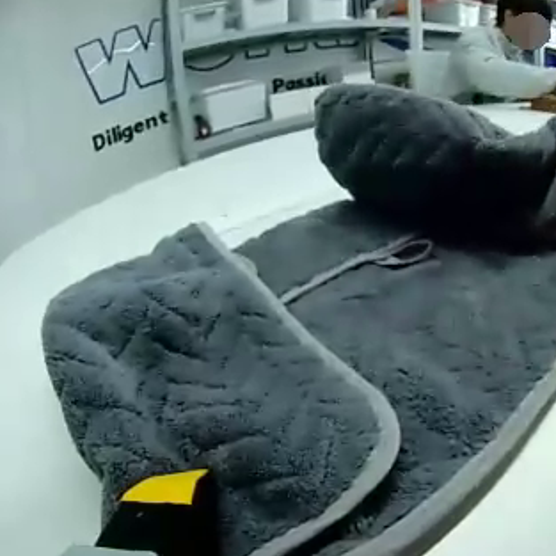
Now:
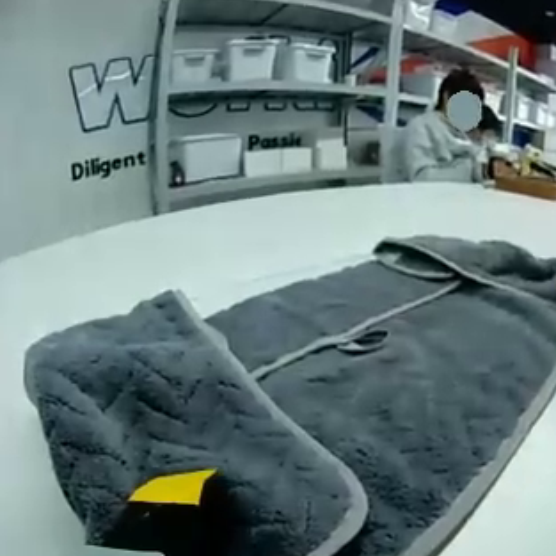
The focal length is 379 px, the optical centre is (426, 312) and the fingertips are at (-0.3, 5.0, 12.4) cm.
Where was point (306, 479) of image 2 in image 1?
[329, 414]
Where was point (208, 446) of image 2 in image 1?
[228, 384]
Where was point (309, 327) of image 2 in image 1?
[345, 245]
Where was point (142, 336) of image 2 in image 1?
[162, 271]
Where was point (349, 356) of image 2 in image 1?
[388, 270]
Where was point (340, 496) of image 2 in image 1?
[367, 432]
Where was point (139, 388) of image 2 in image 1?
[154, 328]
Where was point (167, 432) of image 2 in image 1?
[185, 373]
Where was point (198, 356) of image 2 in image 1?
[219, 286]
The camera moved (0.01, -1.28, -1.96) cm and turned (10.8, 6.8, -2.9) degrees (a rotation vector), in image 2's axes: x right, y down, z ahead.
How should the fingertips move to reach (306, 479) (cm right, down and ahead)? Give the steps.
Same point in image 1: (329, 414)
Lens distortion: too large to triangulate
Depth by eye ≈ 14.0 cm
Right of the camera ≈ -5.0 cm
Down from the camera ≈ 6.9 cm
From the fingertips = (right, down, depth) - fingertips = (-5.0, 6.9, 14.0) - (-0.3, 5.0, 12.4) = (-4.7, 1.9, 1.6) cm
Between the fingers? no
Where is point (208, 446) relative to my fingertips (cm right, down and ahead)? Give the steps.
Same point in image 1: (228, 384)
Lens distortion: too large to triangulate
Depth by eye ≈ 14.0 cm
Right of the camera ≈ -9.7 cm
Down from the camera ≈ 6.0 cm
From the fingertips = (right, down, depth) - fingertips = (-9.7, 6.0, 14.0) - (-0.3, 5.0, 12.4) = (-9.4, 1.0, 1.6) cm
Between the fingers? no
